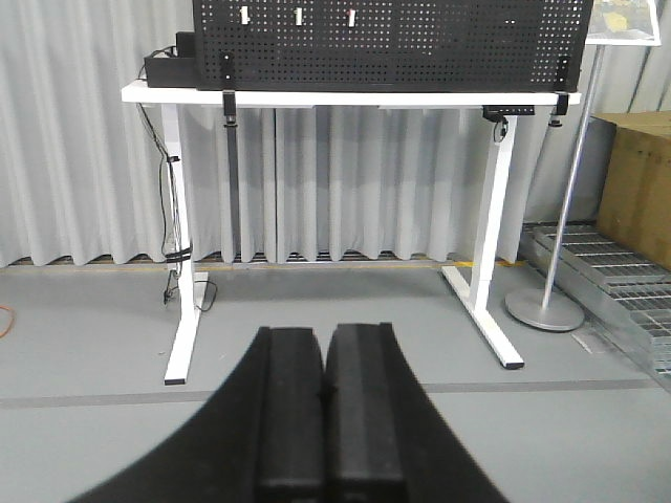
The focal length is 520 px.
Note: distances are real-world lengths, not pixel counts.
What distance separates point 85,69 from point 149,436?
1.309 metres

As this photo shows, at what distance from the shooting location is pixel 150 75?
4.178 feet

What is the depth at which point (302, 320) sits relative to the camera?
1857 mm

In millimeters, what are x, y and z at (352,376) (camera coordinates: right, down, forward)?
(5, 27, 97)

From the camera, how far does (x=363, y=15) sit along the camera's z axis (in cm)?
124.3

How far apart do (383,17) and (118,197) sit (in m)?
1.340

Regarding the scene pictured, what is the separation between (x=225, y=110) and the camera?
1.257 meters

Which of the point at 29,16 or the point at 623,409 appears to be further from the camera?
the point at 29,16

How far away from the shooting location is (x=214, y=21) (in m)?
1.216

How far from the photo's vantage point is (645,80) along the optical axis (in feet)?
7.279

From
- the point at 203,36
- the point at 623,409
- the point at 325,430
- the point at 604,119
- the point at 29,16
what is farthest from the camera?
the point at 604,119

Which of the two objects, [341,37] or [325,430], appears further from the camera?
[341,37]

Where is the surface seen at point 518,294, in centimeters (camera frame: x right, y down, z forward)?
(76.1, 25.4, 202.5)

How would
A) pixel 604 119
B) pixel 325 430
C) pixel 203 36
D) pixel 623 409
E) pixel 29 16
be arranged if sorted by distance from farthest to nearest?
1. pixel 604 119
2. pixel 29 16
3. pixel 623 409
4. pixel 203 36
5. pixel 325 430

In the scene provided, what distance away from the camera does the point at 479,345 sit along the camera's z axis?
174.9cm

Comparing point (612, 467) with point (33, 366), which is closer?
point (612, 467)

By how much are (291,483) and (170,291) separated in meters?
1.896

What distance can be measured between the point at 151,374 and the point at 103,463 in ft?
1.088

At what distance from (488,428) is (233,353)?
0.792 m

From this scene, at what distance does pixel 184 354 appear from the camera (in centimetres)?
162.7

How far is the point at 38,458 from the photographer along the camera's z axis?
1257 millimetres

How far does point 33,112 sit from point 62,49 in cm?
27.1

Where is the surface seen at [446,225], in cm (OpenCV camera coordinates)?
(52.8, -1.8, 222.5)
